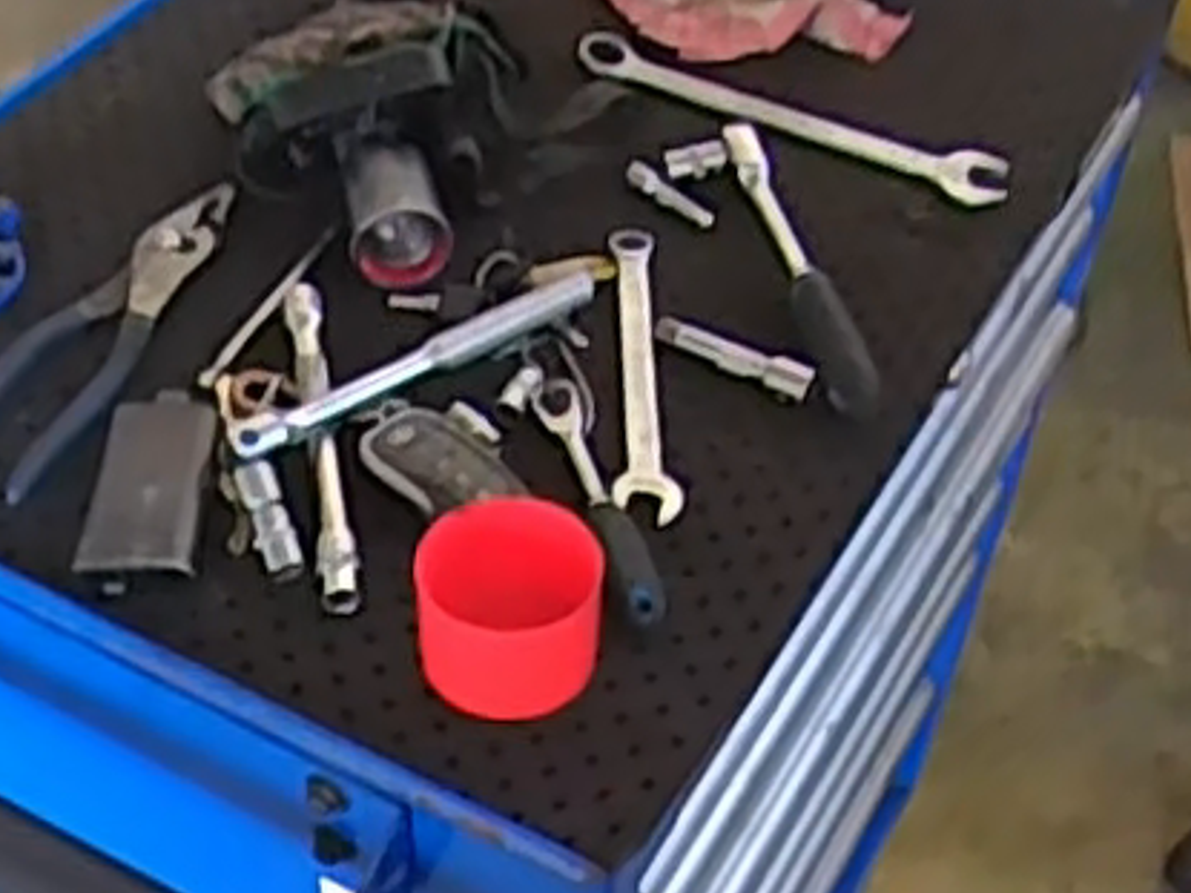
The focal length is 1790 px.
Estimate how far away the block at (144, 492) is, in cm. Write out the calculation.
Edge pixels: (150, 398), (116, 592)
Actual size across the line of sight ≈ 7.7 cm
Apparent size = √((150 − 116)² + (592 − 398)²) = 197 px
Depth = focal length × actual size ÷ apparent size = 1790 × 7.7 ÷ 197 = 70.0 cm
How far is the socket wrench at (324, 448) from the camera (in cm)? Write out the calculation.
Edge pixels: (301, 281), (345, 616)
Actual size across the line of sight ≈ 13.7 cm
Apparent size = √((345 − 301)² + (616 − 281)²) = 338 px
Depth = focal length × actual size ÷ apparent size = 1790 × 13.7 ÷ 338 = 72.6 cm
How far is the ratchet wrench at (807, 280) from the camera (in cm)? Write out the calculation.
Edge pixels: (688, 143), (876, 403)
Actual size across the line of sight ≈ 14.4 cm
Apparent size = √((876 − 688)² + (403 − 143)²) = 321 px
Depth = focal length × actual size ÷ apparent size = 1790 × 14.4 ÷ 321 = 80.3 cm
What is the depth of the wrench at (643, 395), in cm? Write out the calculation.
Edge pixels: (623, 229), (658, 528)
Actual size across the line of sight ≈ 13.0 cm
Apparent size = √((658 − 623)² + (528 − 229)²) = 301 px
Depth = focal length × actual size ÷ apparent size = 1790 × 13.0 ÷ 301 = 77.3 cm
